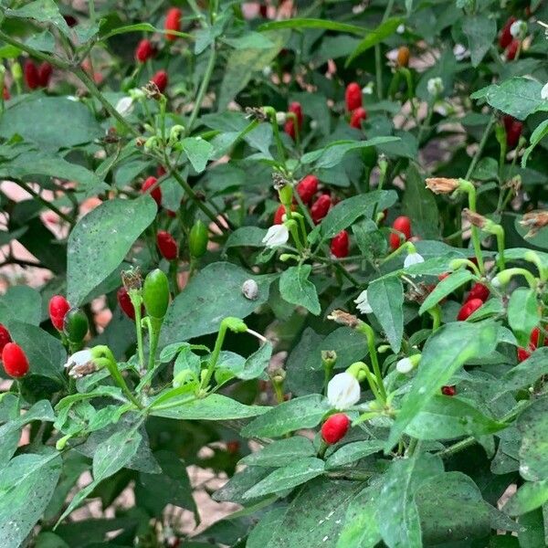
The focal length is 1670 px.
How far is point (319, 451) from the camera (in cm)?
49.0
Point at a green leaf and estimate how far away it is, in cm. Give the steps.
Location: (442, 365)
Edge pixels: (384, 447), (488, 321)
Apparent size = √((488 − 384)² + (447 − 321)²) = 163 px
Actual size ≈ 4.0 cm
Depth = focal length × actual size ÷ apparent size = 1670 × 4.0 ÷ 163 = 41.0 cm
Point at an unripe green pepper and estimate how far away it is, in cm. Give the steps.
Location: (156, 293)
Edge pixels: (156, 268), (157, 318)
Apparent size = √((157 − 156)² + (318 − 268)²) = 50 px
Actual size ≈ 1.5 cm
Depth = focal length × actual size ÷ apparent size = 1670 × 1.5 ÷ 50 = 50.1 cm
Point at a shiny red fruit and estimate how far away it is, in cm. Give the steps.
Location: (402, 228)
Edge pixels: (393, 250), (405, 216)
Apparent size = √((405 − 393)² + (250 − 216)²) = 36 px
Actual size ≈ 1.3 cm
Depth = focal length × actual size ÷ apparent size = 1670 × 1.3 ÷ 36 = 60.3 cm
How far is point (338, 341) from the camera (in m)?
0.557
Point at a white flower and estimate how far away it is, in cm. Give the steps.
Location: (343, 391)
Edge pixels: (339, 409), (348, 373)
Apparent size = √((348 − 339)² + (409 − 373)²) = 37 px
Actual size ≈ 1.0 cm
Depth = focal length × actual size ÷ apparent size = 1670 × 1.0 ÷ 37 = 45.1 cm
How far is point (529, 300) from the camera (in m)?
0.417
